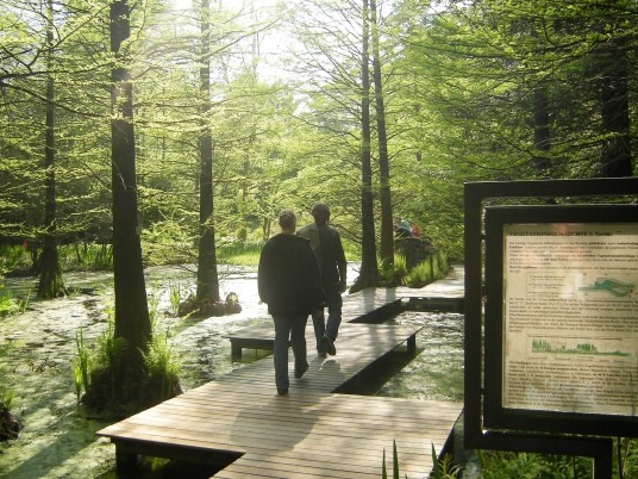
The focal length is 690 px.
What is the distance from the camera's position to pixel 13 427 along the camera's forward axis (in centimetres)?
672

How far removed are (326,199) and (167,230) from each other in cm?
777

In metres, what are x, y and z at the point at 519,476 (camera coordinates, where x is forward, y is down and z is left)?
(4.41, 1.49, -1.26)

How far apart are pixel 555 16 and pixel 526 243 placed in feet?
10.5

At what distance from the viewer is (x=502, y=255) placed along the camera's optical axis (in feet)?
10.9

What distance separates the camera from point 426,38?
26.3ft

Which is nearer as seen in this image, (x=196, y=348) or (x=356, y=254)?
(x=196, y=348)

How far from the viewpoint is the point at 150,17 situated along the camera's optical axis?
387 inches

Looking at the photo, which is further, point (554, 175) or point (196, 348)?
point (196, 348)

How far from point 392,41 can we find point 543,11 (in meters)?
10.7

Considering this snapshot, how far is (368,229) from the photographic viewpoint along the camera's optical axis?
17685 millimetres

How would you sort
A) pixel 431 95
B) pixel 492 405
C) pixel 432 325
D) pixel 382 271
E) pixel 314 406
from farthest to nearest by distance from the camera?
pixel 382 271 > pixel 432 325 > pixel 431 95 > pixel 314 406 > pixel 492 405

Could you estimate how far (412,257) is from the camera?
2125 cm

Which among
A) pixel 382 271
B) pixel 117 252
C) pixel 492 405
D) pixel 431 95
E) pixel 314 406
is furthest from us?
pixel 382 271

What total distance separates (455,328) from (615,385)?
10097 mm

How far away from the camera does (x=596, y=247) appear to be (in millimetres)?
3199

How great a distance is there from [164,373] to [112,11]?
4.12m

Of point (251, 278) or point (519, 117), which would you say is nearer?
point (519, 117)

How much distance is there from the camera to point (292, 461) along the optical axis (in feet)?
15.4

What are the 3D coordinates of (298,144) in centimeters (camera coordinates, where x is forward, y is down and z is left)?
(1752, -239, 53)

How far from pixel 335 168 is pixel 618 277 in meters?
15.6

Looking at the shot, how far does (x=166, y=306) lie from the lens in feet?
52.8

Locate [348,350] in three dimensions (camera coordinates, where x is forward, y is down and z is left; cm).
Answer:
(900, 144, -38)
